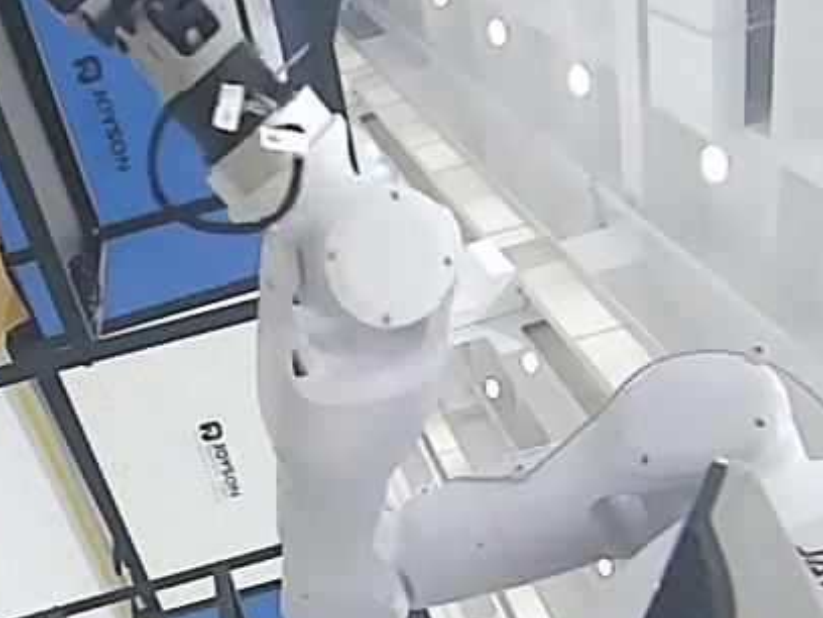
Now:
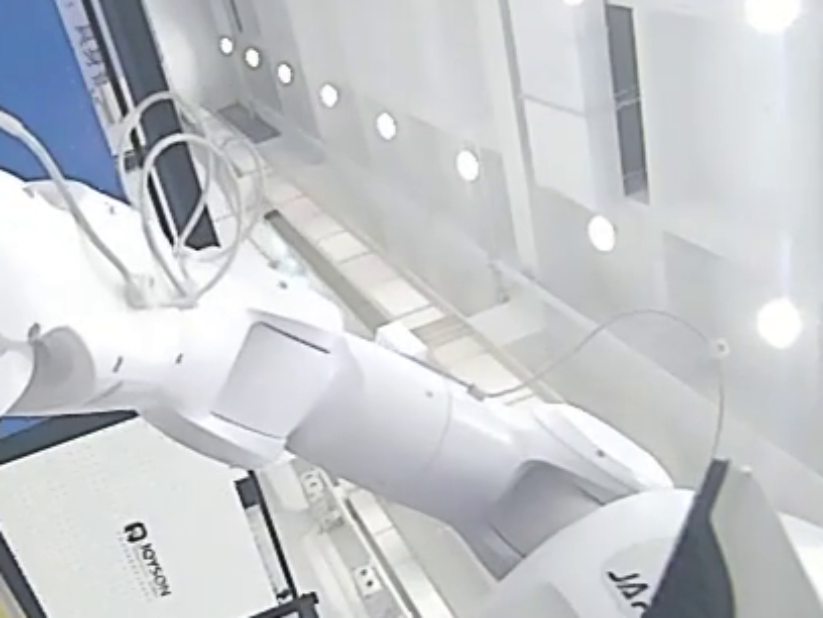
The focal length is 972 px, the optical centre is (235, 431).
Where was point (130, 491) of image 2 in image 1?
[208, 391]
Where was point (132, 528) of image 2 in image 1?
[208, 427]
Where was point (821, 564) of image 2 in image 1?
out of view
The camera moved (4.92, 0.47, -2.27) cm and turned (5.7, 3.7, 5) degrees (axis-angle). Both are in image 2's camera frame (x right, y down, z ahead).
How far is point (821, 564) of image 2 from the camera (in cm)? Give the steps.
In image 1: out of view, so can't triangulate
Depth by eye ≈ 45.3 cm
